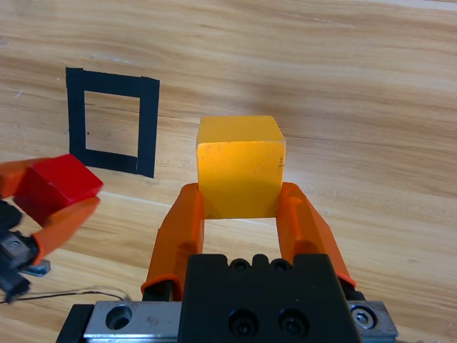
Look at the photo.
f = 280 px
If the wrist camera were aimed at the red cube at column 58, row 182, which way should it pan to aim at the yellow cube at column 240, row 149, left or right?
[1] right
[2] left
1
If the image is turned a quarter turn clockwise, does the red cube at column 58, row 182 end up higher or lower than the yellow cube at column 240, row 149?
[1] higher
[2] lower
1
